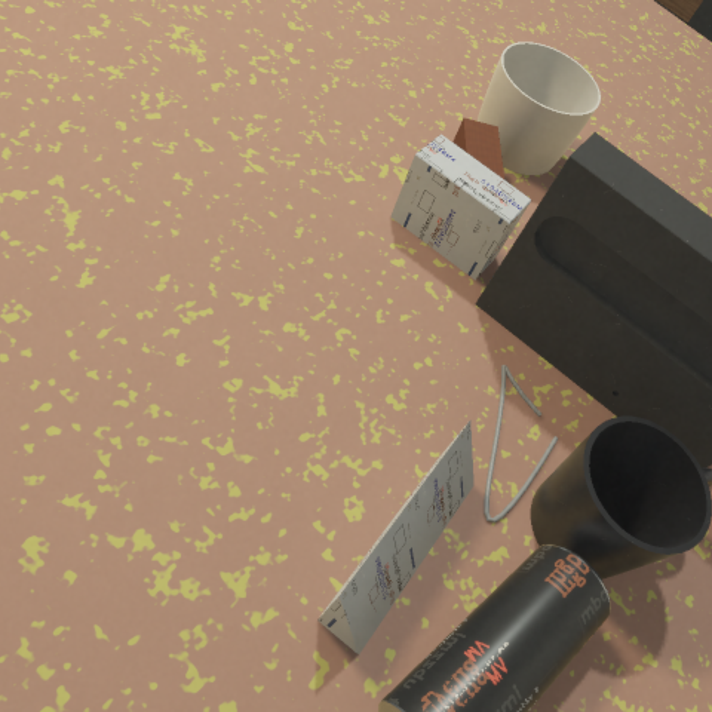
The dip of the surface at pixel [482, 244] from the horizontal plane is 90°.
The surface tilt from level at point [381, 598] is 63°.
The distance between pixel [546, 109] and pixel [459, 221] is 14.2 cm.
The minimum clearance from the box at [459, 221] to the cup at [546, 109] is 9.8 cm.
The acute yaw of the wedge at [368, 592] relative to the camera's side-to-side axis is 53°.
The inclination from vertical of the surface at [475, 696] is 87°.
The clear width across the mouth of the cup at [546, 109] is 9.2 cm.
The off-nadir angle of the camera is 35°.
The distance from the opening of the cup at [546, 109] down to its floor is 6.6 cm.
